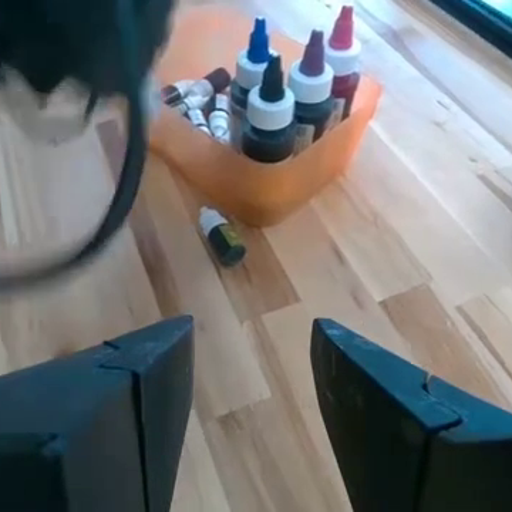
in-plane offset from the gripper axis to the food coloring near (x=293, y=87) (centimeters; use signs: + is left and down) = [-3.5, -5.4]
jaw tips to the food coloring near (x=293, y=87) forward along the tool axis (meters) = 0.197
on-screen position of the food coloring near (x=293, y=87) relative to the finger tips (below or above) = above
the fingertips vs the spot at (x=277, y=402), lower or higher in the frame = higher
